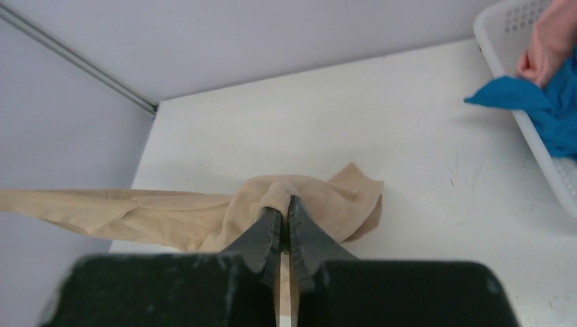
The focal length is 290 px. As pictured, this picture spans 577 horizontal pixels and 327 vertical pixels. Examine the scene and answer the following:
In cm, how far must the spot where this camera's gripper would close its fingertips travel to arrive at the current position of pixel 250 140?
55.0

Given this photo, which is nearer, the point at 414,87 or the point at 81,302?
the point at 81,302

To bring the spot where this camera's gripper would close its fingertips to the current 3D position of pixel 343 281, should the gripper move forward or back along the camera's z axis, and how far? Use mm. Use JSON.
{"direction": "back", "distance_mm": 118}

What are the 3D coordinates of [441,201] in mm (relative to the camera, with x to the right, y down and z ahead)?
(245, 57, 460)

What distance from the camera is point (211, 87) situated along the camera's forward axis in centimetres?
83.3

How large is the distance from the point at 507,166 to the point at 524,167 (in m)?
0.020

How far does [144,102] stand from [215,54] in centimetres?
37.6

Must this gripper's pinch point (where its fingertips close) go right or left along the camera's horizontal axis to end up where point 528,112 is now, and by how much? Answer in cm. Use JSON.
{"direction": "right", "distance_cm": 30.2}

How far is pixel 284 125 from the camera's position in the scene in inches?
26.00

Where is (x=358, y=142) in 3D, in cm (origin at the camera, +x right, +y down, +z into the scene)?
(13.7, -4.3, 56.3)

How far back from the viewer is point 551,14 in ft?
1.160

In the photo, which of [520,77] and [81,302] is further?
[520,77]

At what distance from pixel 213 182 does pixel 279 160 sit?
176 millimetres

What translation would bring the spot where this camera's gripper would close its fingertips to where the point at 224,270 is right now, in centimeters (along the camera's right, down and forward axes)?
(-0.6, -0.6, -11.7)

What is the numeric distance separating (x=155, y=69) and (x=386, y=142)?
2.065 ft

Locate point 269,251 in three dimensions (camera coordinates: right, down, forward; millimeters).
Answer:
(-5, 23, 79)

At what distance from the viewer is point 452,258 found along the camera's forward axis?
0.425 m

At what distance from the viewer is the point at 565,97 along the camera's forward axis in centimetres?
34.7

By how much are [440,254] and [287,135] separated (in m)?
0.369

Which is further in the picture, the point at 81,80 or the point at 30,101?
the point at 81,80

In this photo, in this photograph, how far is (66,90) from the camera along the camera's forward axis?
2.489 feet

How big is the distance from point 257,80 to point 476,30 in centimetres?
48.4

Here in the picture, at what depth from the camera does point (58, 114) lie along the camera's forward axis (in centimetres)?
74.0

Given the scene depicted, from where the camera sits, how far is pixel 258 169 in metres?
0.646

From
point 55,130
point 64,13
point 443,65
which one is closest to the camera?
point 443,65

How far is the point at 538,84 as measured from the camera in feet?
1.198

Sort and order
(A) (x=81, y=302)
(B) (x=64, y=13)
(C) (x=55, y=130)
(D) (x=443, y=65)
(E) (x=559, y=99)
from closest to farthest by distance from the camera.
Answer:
(A) (x=81, y=302)
(E) (x=559, y=99)
(D) (x=443, y=65)
(B) (x=64, y=13)
(C) (x=55, y=130)
